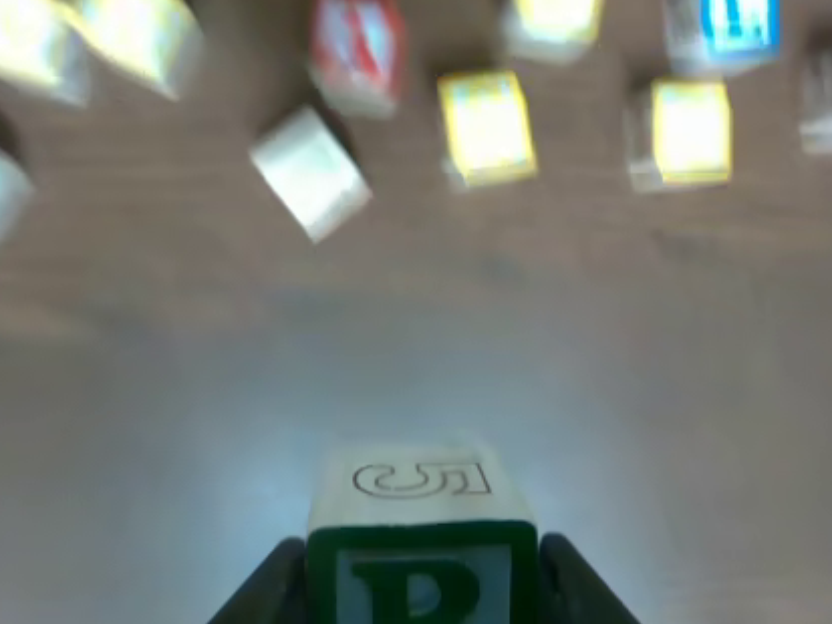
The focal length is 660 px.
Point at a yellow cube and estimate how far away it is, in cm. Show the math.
Pixel: (482, 101)
Edges: (448, 133), (526, 120)
Apparent span = √((526 - 448)² + (133 - 120)²) = 79 px
Physical span ≈ 3.0 cm
Distance = focal length × physical span / apparent span = 660 × 3.0 / 79 = 25.1 cm
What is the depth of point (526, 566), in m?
0.08
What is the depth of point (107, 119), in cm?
26.1
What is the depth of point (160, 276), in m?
0.27
